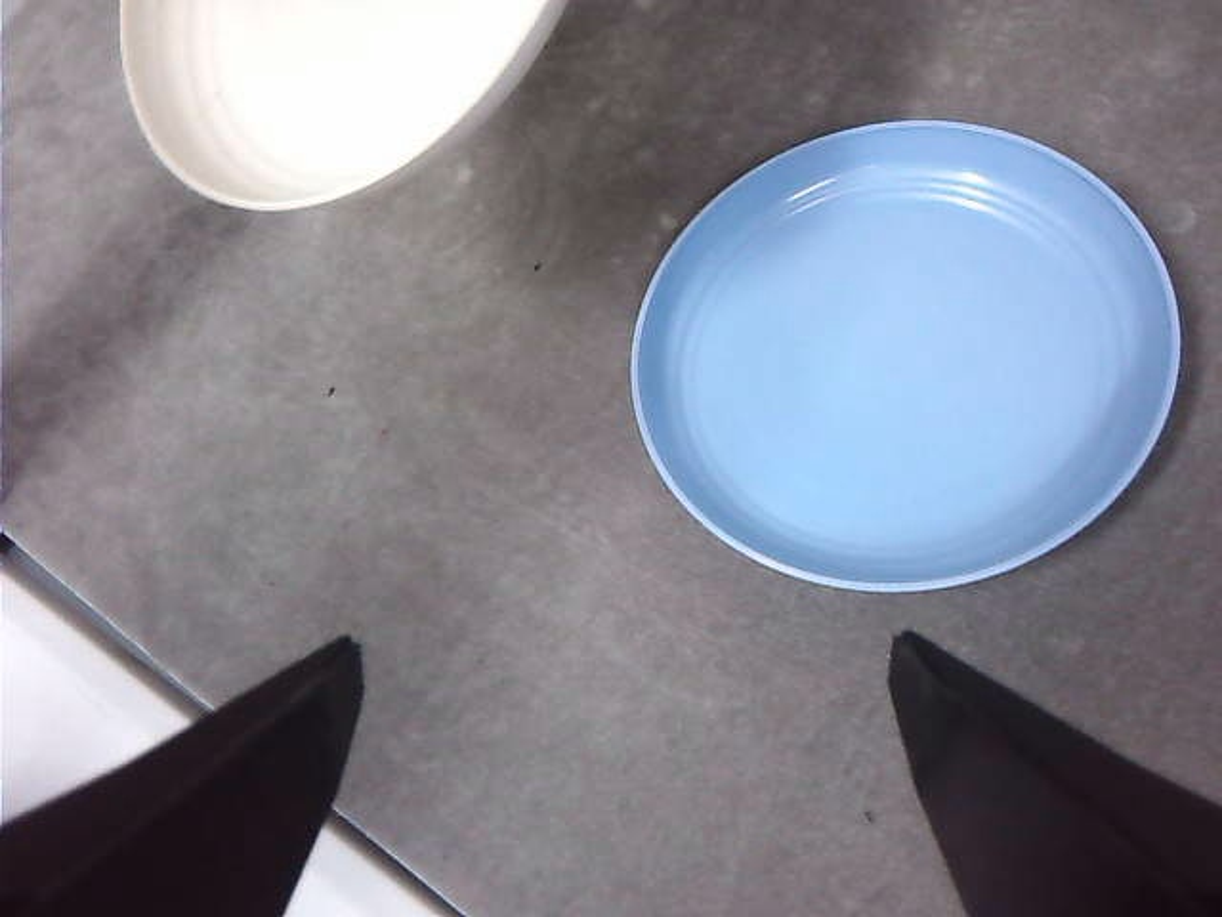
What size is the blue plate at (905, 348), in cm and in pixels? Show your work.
Real span ≈ 19.8 cm
Edge pixels: (632, 357), (1177, 357)
Span in pixels = 1177 − 632 = 545 px
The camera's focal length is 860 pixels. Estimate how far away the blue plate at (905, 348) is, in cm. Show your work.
Depth = focal length × real span / span in pixels = 860 × 19.8 / 545 = 31.2 cm
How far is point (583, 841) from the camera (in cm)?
32.0
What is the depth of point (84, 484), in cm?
46.2
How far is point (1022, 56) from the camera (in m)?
0.39
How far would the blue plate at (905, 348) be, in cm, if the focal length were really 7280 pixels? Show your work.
Depth = focal length × real span / span in pixels = 7280 × 19.8 / 545 = 264.5 cm
